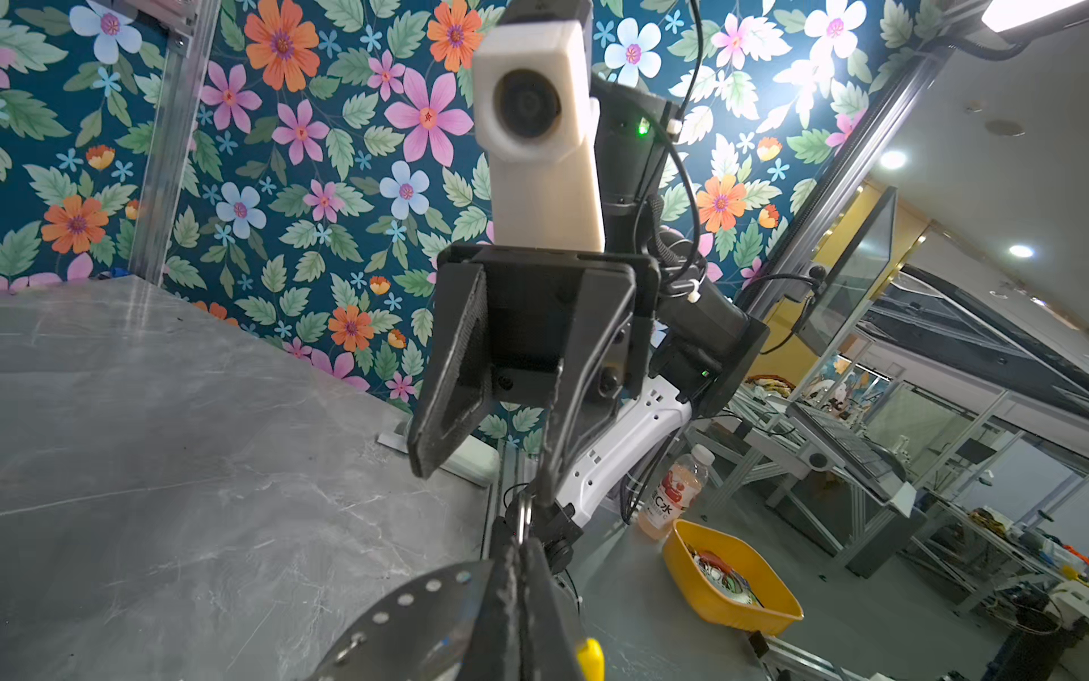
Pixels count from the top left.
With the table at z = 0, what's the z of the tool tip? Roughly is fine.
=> The tips are 34 centimeters up.
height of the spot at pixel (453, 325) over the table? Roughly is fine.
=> It's 37 centimeters up.
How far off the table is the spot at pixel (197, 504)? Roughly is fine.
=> It's 0 centimeters up.
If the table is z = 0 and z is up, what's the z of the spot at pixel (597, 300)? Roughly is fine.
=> Its height is 40 centimeters.
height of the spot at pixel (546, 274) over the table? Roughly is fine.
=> It's 39 centimeters up.
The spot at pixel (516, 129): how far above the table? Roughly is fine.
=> It's 43 centimeters up.
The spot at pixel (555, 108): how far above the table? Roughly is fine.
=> It's 44 centimeters up.
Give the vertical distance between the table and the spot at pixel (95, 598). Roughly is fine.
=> Its height is 0 centimeters.
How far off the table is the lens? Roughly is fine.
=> The camera is at 41 centimeters.
